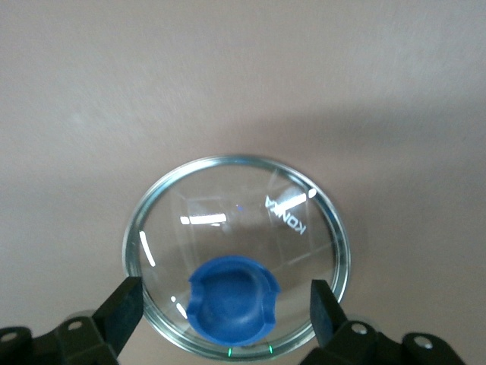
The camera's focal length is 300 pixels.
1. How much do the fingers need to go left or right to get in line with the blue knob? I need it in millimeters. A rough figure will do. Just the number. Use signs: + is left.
-2
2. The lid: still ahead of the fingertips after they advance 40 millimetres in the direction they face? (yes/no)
yes
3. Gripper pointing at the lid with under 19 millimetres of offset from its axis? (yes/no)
no
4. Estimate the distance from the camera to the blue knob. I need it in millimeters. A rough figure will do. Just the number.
178
